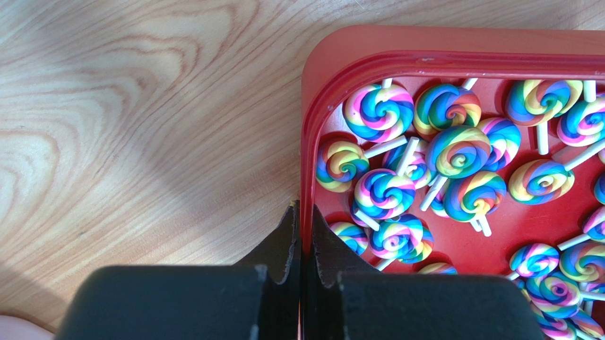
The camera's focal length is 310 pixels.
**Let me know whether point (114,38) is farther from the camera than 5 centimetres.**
Yes

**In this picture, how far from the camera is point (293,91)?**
14.0 centimetres

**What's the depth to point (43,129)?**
12.2 centimetres

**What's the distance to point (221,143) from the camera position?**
14.4 centimetres

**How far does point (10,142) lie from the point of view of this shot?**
12.1 centimetres

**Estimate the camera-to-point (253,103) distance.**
13.8 centimetres

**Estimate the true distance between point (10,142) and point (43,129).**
1.3 centimetres

